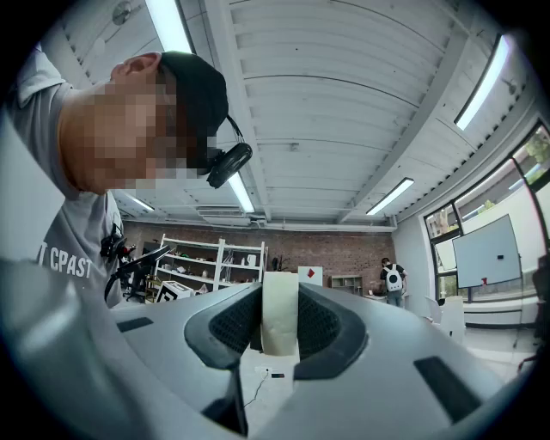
Operator: The spot at pixel (x=186, y=279) is how far from the camera? Roughly is fine. Spell it out.
Robot: three hundred nine centimetres
Operator: The spot at pixel (x=355, y=209) is how far from the camera? Roughly is fine. Spell it out.
Robot: two hundred fifty-four centimetres
Operator: The spot at pixel (x=354, y=200) is how far from the camera? Roughly is fine. Spell it out.
Robot: two hundred fifty centimetres
